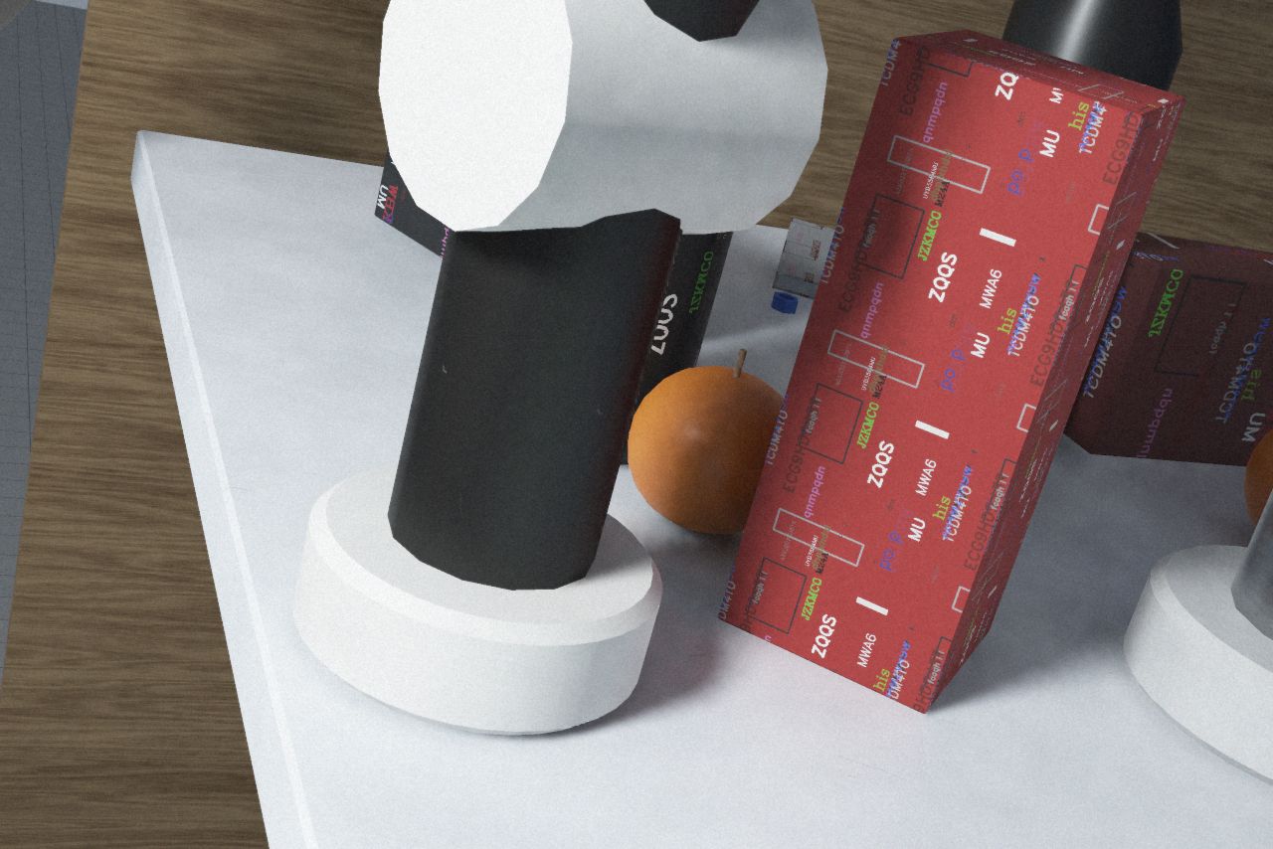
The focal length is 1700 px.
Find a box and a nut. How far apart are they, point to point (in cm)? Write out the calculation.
Box: at (944, 355), depth ≈ 49.8 cm
Nut: at (785, 302), depth ≈ 88.5 cm
Gap across the image ≈ 4.5 cm
Depth gap = 88.5 - 49.8 = 38.7 cm
Total distance = √(gap across the image² + depth gap²) = √(4.5² + 38.7²) = 39.0 cm
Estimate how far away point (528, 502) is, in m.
0.452
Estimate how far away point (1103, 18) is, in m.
0.712
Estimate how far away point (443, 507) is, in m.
0.457
